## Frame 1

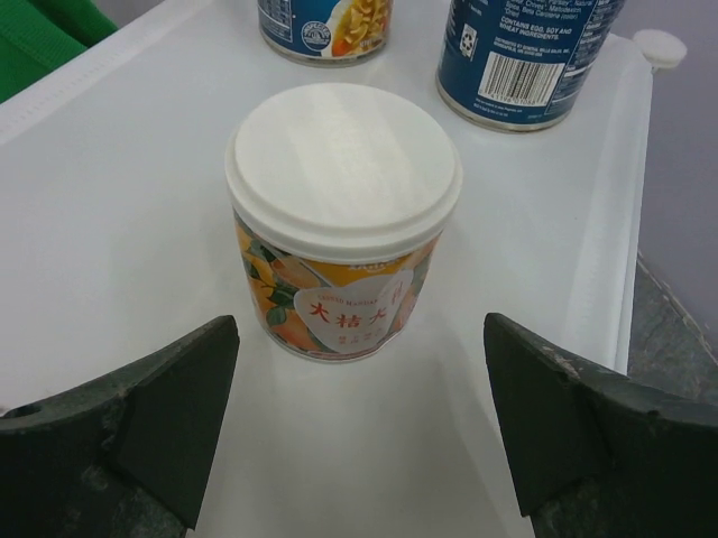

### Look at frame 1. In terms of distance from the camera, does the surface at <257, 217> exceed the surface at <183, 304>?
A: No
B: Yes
A: No

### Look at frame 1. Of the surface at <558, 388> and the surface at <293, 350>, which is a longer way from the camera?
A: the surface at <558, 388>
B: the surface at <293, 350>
B: the surface at <293, 350>

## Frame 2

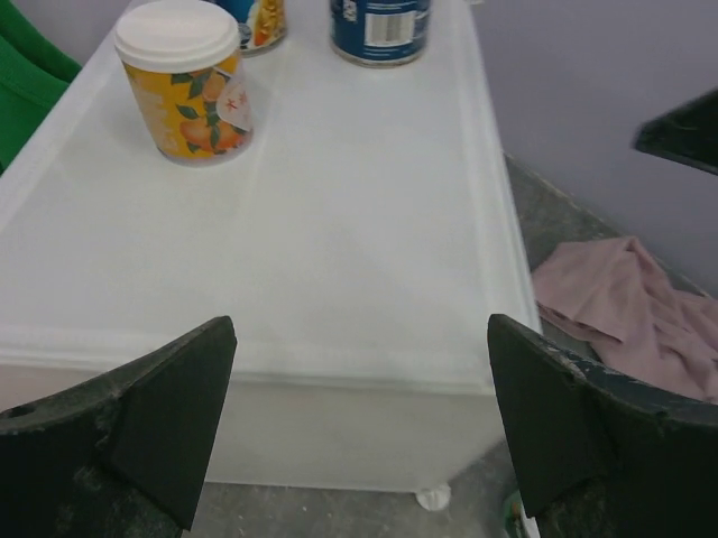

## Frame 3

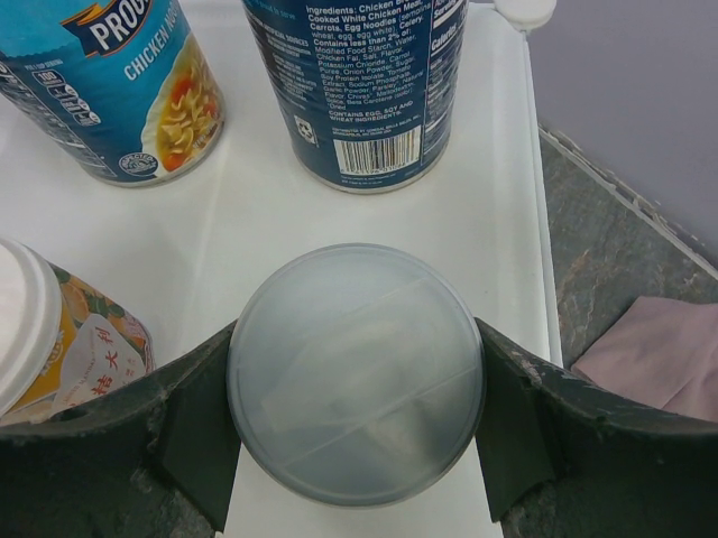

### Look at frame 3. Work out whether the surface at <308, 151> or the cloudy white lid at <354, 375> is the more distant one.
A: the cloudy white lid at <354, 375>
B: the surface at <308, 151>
B: the surface at <308, 151>

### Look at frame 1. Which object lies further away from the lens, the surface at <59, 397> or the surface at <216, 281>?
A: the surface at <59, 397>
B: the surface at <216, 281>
B: the surface at <216, 281>

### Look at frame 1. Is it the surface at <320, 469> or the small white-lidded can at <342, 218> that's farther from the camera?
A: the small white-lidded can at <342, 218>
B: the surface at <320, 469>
B: the surface at <320, 469>

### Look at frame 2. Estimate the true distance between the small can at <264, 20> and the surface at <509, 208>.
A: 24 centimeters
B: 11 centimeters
A: 24 centimeters

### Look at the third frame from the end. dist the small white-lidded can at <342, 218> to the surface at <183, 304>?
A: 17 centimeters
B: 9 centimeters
B: 9 centimeters

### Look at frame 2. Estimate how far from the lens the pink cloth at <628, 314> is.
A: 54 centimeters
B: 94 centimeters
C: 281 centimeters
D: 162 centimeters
A: 54 centimeters

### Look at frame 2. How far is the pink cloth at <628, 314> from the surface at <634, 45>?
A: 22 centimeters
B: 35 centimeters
B: 35 centimeters

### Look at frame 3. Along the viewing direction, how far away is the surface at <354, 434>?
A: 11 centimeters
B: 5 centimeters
A: 11 centimeters

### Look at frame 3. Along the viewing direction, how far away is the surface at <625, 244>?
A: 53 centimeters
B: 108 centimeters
A: 53 centimeters

